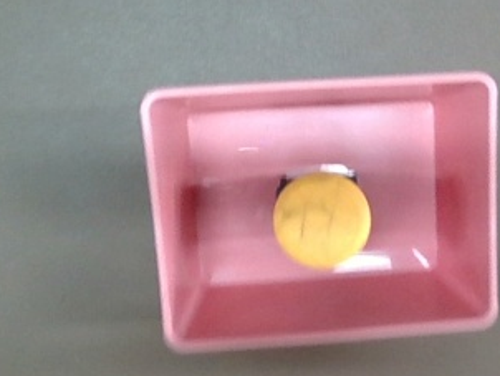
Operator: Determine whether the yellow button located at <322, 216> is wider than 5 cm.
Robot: No
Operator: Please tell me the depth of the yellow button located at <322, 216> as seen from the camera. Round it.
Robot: Roughly 25 cm
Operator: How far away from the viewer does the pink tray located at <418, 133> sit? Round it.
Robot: Roughly 33 cm
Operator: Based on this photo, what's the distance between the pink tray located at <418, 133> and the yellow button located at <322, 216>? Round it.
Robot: Roughly 10 cm
